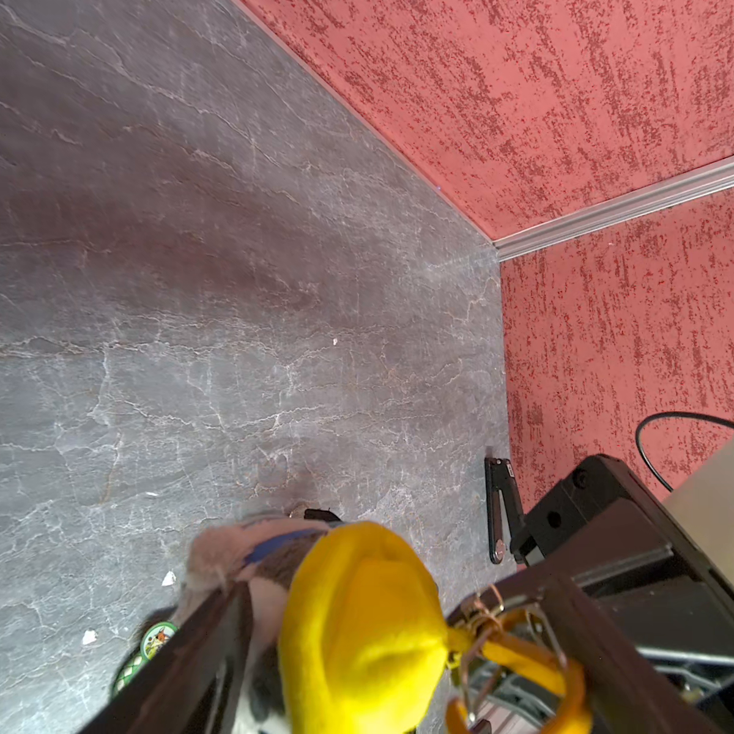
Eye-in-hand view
1. Is the metal clasp at (479, 613) positioned to the left or right of the gripper in this frame?
Right
2. by how far is the metal clasp at (479, 613) above or below the gripper axis in the wrist cam image
No need to be exact.
Down 1 cm
